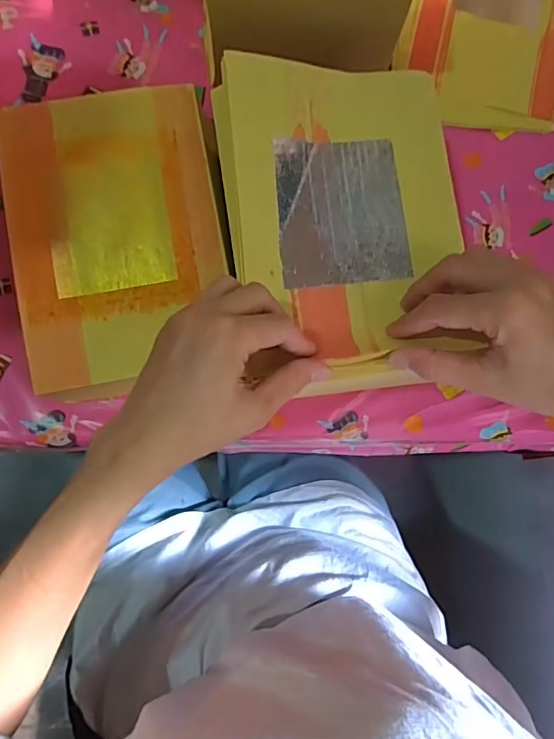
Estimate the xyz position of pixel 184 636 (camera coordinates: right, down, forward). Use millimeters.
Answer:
(-79, 229, 430)

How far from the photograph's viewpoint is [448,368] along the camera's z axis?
0.306m

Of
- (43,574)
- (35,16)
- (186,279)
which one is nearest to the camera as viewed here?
(43,574)

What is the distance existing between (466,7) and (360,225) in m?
0.319

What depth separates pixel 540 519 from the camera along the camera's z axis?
2.263 feet

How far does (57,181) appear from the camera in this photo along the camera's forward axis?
1.338 feet

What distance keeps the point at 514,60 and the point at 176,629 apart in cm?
62.4

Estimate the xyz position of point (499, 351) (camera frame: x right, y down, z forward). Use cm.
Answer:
(13.0, -1.0, 29.1)

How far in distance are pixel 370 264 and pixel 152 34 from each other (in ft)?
1.082

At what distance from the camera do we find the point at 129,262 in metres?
0.400

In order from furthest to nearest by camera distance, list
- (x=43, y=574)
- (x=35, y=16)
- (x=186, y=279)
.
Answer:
(x=35, y=16)
(x=186, y=279)
(x=43, y=574)

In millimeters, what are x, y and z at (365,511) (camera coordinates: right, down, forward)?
(103, 166, 582)

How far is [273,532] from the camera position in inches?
21.91

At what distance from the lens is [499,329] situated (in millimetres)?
279

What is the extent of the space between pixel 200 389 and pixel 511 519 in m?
0.666

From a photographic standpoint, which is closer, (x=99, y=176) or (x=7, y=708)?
(x=7, y=708)

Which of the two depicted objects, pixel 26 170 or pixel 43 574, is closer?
pixel 43 574

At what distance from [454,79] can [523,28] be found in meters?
0.097

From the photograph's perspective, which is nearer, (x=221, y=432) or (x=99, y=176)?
(x=221, y=432)

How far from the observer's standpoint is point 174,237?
15.86 inches

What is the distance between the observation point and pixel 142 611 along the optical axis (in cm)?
51.2

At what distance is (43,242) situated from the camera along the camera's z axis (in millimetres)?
398

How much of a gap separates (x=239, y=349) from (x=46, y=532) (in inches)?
5.67
